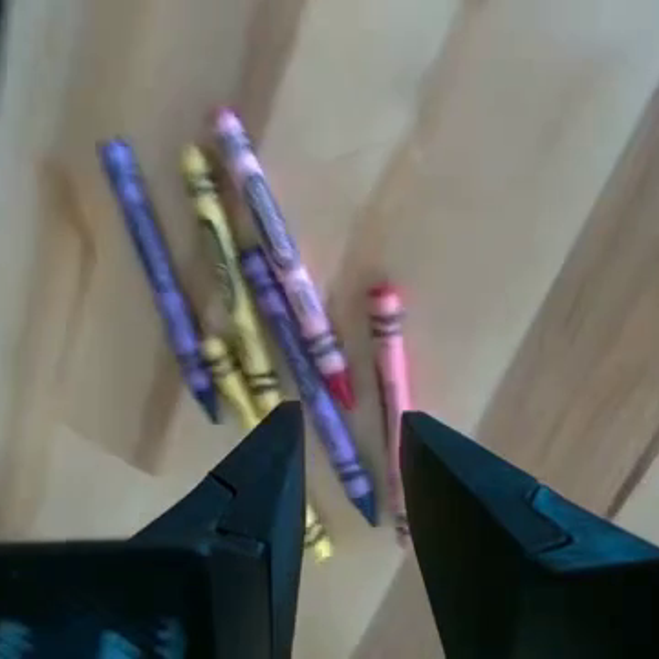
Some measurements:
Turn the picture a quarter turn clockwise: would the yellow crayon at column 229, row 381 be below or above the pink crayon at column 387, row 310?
above
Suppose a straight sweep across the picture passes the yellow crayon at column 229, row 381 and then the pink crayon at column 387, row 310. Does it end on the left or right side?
right
